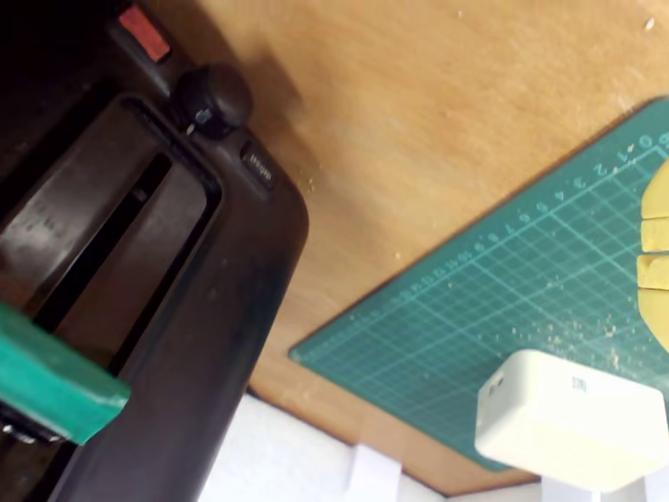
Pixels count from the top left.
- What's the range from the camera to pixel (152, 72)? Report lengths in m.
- Roughly 0.275 m
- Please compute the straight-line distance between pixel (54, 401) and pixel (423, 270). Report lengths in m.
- Roughly 0.294 m
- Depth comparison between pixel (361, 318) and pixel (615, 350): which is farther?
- Pixel (361, 318)
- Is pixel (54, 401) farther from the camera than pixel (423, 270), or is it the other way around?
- Pixel (423, 270)
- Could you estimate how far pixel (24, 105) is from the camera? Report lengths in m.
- Roughly 0.223 m
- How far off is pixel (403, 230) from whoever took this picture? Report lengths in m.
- Roughly 0.400 m
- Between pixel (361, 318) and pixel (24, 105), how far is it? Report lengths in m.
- Roughly 0.335 m
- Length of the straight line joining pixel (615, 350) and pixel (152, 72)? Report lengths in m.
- Roughly 0.398 m
